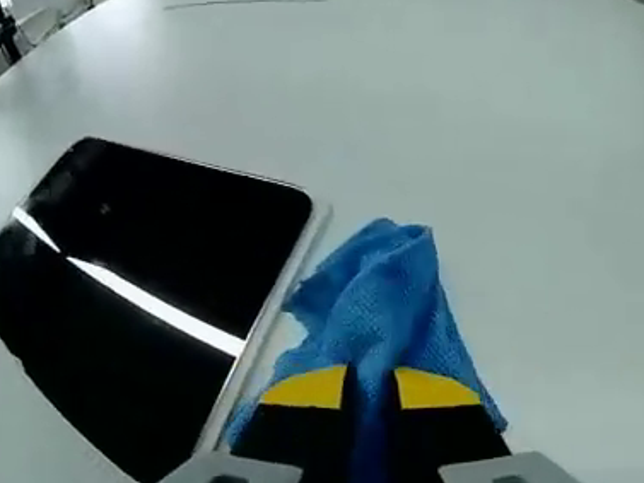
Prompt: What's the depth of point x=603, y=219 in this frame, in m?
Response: approximately 0.161 m

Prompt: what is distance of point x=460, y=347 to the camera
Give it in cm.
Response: approximately 11.4 cm

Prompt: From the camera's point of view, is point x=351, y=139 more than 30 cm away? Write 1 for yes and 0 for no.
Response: 0

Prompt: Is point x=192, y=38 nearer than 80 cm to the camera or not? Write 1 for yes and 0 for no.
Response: 1

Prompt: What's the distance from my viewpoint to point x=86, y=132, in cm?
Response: approximately 26.3 cm

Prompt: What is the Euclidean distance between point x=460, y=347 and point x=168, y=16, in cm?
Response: approximately 59.7 cm

